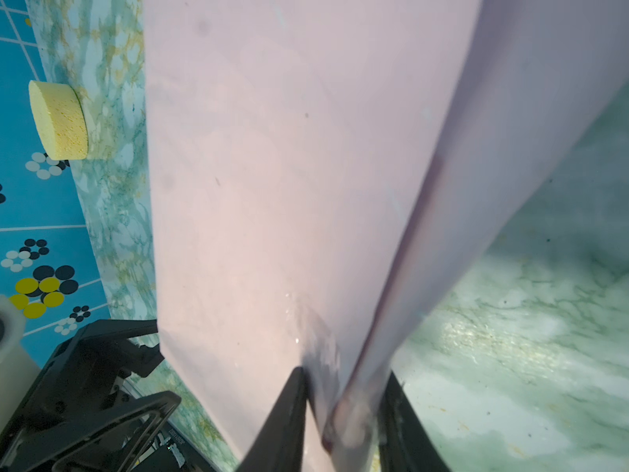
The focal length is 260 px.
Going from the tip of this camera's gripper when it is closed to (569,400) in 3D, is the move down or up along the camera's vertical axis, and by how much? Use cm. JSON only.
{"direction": "down", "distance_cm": 1.9}

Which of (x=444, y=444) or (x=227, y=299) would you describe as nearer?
(x=227, y=299)

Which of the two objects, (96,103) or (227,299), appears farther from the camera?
(96,103)

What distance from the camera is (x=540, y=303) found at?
105 mm

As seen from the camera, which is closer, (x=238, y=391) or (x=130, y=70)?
(x=238, y=391)

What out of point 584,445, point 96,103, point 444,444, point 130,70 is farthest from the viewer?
point 96,103

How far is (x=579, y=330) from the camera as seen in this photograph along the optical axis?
0.323 ft

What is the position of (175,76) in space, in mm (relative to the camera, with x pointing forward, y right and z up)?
(94, -47, 51)

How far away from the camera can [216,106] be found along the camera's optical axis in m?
0.087

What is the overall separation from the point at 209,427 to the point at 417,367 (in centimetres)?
35.1

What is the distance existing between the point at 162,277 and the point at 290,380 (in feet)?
0.314

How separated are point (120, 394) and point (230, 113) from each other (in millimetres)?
267

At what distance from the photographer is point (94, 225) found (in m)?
0.511

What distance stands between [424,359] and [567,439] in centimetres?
6.6

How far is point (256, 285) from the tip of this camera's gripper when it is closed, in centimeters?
4.3

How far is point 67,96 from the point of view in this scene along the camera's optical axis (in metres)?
0.402

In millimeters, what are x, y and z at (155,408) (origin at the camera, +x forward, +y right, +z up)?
(197, -109, -112)

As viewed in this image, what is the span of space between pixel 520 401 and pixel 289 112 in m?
0.157

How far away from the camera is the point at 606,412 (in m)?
0.098

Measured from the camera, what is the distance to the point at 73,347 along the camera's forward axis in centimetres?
23.1

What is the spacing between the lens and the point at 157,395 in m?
0.195

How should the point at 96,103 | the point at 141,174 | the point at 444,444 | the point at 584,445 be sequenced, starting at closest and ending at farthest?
the point at 584,445, the point at 444,444, the point at 141,174, the point at 96,103

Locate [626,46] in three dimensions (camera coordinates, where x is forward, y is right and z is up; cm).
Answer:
(7.3, 10.0, 5.8)

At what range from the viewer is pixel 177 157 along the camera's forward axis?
101 mm

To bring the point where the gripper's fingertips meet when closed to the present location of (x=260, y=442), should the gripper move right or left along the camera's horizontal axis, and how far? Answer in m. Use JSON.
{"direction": "left", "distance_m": 0.020}

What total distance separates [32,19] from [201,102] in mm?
601

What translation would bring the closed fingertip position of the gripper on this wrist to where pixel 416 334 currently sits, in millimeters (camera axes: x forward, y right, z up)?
(51, 50, -4)
